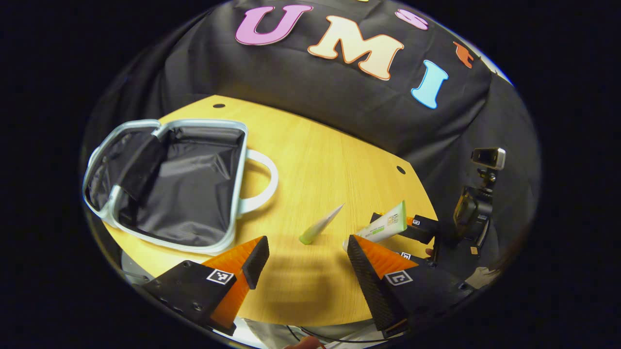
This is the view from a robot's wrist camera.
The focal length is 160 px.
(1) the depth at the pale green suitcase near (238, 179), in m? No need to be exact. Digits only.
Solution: 0.21
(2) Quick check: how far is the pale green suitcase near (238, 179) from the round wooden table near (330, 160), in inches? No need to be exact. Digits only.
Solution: 12
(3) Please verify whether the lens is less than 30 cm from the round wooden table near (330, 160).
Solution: No
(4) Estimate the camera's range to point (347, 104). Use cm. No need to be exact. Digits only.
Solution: 55
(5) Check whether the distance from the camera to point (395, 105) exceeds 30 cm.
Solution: Yes
